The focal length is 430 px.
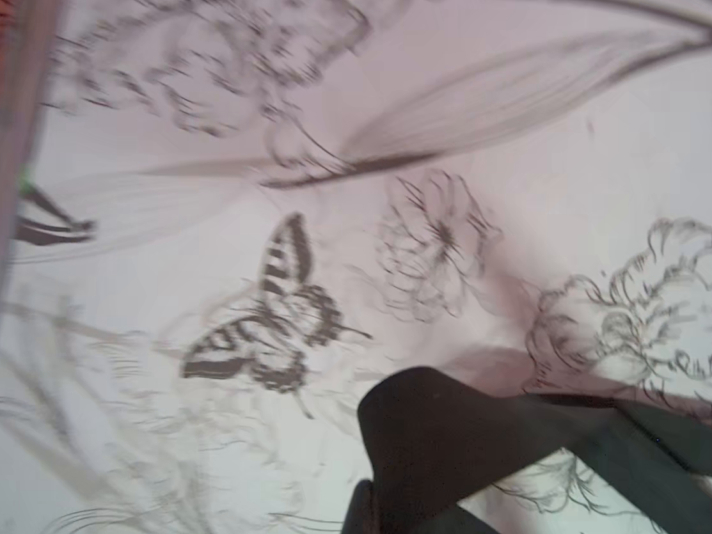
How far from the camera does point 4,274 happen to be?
0.225 meters

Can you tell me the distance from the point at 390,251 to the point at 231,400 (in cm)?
10.0

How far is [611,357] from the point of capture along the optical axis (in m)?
0.186

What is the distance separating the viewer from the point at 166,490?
21.5 centimetres

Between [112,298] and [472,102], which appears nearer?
[472,102]

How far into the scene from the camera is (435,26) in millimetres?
195

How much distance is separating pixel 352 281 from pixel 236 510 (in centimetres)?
11.7

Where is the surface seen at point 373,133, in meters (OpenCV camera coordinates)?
(0.008, -0.058, 0.200)

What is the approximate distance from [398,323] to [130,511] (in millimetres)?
156

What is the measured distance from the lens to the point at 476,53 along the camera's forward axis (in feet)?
0.633

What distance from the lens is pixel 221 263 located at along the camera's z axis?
8.27 inches

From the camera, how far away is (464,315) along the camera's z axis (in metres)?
0.195

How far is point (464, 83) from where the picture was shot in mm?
194

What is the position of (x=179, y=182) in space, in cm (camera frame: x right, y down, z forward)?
(-8.4, -3.8, 21.2)

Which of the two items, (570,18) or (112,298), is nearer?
(570,18)

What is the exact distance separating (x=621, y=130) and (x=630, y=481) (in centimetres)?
14.5

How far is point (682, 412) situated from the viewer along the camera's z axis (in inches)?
7.19

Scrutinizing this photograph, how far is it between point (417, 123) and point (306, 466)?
6.23 inches

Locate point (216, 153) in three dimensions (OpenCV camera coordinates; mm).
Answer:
(-66, -51, 210)

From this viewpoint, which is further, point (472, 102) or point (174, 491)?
point (174, 491)

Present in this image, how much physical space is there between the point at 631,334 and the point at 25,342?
28.8 centimetres
